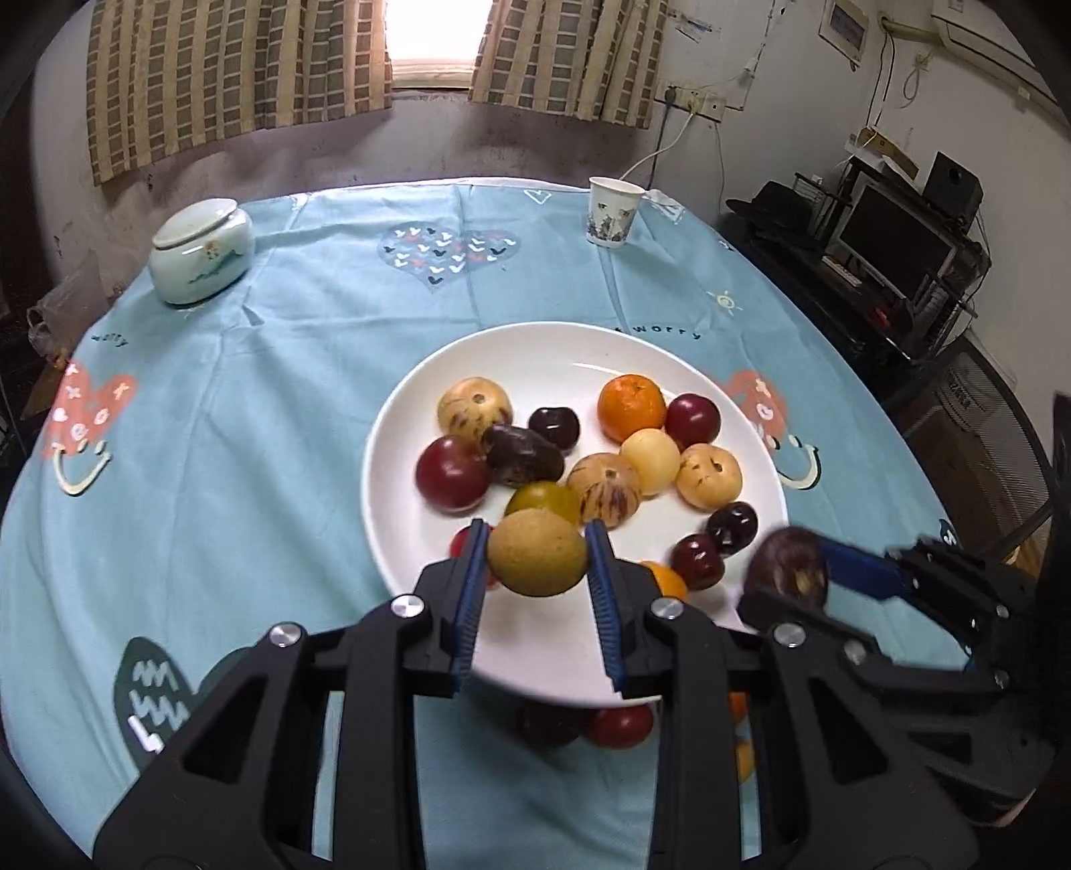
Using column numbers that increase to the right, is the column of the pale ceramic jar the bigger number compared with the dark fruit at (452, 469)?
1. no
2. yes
1. no
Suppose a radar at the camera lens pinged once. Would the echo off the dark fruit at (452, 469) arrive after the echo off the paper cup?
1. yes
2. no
2. no
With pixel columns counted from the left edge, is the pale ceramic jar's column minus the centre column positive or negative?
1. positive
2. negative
2. negative
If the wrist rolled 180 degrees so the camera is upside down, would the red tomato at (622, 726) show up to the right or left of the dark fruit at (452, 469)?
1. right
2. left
2. left
